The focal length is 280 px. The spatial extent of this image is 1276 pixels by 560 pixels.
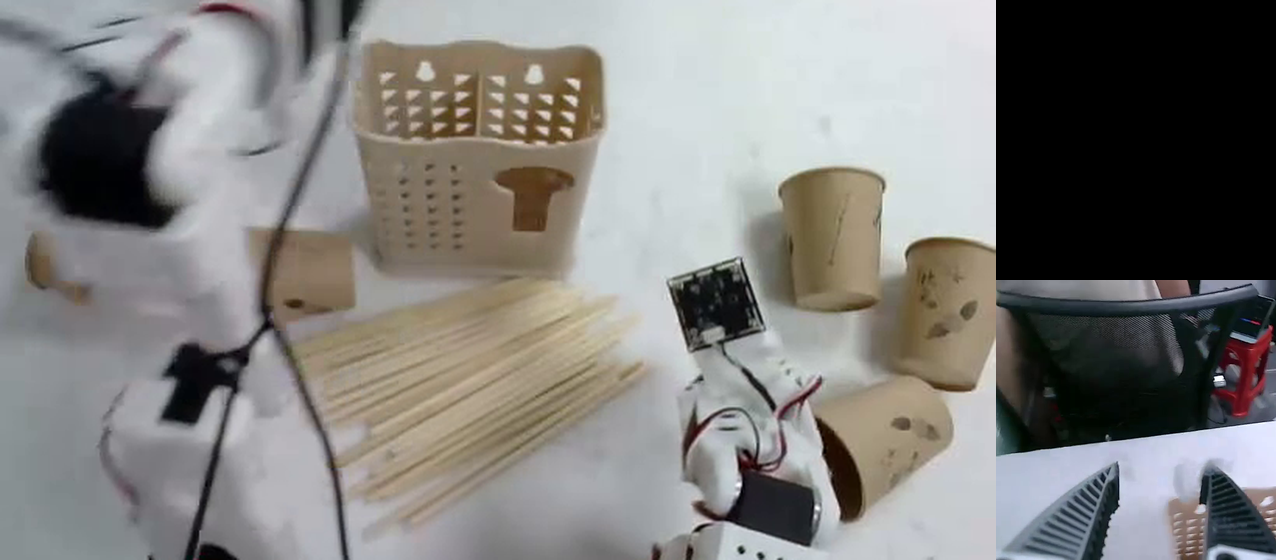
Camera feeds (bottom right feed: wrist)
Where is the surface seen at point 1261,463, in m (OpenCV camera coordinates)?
(0.213, 0.074, 0.472)

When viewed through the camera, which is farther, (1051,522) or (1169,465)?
(1169,465)

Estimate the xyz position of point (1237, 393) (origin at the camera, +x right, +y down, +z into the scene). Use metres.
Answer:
(0.541, -0.144, 1.477)

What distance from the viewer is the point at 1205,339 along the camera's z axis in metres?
0.62

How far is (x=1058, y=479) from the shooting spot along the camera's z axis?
467 millimetres

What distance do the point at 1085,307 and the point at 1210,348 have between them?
29.4 cm

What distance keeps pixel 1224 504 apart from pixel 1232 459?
405mm

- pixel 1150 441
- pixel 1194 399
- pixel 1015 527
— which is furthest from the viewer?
pixel 1194 399

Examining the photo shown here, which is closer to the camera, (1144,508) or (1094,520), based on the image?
(1094,520)

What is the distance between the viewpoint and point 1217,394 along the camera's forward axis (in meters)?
1.55

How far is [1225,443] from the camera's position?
19.86 inches

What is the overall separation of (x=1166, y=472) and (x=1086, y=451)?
0.15m

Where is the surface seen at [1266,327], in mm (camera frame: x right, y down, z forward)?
(641, -452, 1356)

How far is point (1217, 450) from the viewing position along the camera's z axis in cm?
49.5

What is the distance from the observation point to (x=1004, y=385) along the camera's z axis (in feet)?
3.88

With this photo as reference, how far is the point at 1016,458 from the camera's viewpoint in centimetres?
50.2

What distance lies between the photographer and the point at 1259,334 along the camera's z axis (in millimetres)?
1310

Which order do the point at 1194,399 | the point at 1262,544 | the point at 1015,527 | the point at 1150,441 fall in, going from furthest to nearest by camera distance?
the point at 1194,399, the point at 1150,441, the point at 1015,527, the point at 1262,544

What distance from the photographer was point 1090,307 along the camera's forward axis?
1.706 feet

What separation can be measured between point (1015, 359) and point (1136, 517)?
1.12m

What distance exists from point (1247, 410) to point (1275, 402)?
0.23m

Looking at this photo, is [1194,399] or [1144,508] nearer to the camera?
[1144,508]

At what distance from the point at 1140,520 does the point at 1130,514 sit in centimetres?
1.8
